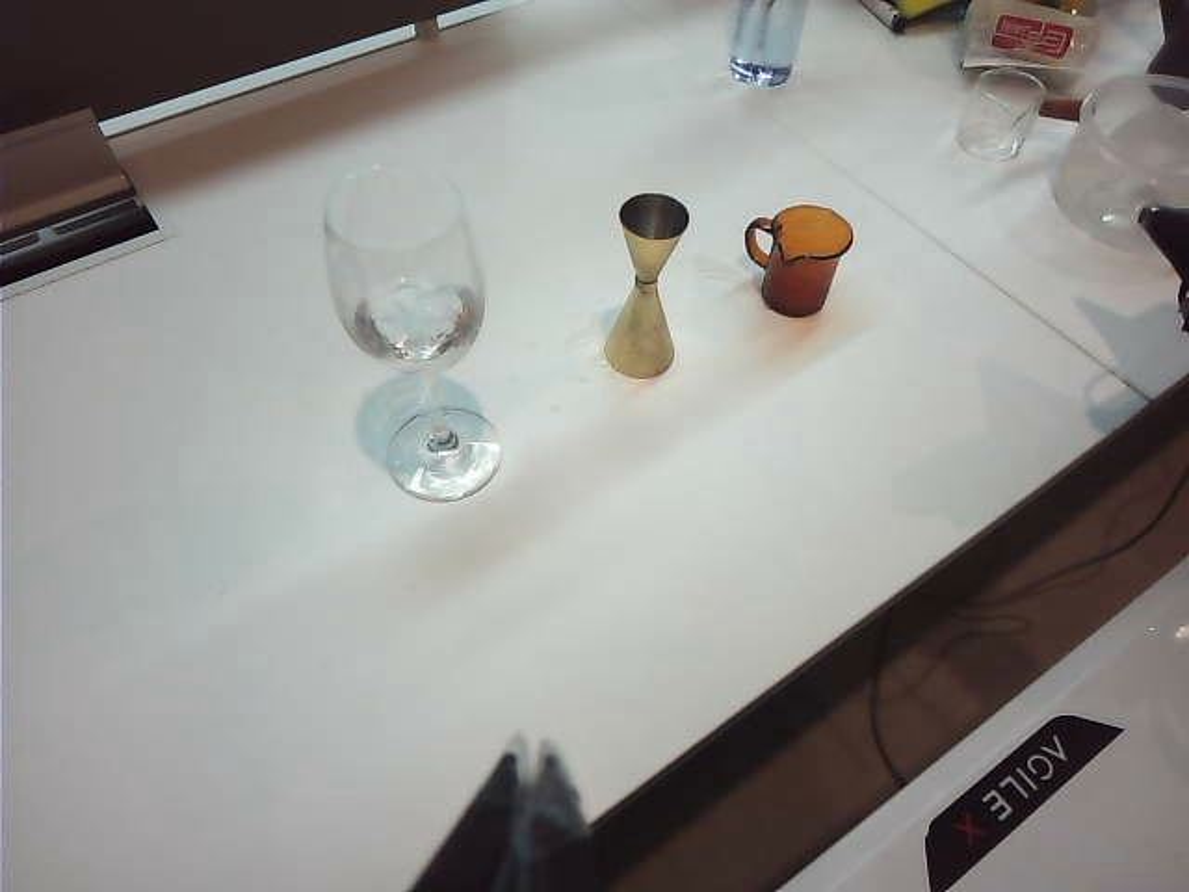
which farther the gold jigger at pixel (x=654, y=222) or the cup at pixel (x=810, y=236):
the cup
gripper opening for the cup at pixel (x=810, y=236):
6.4 cm
the cup at pixel (x=810, y=236) to the gold jigger at pixel (x=654, y=222) dist:
15.0 cm
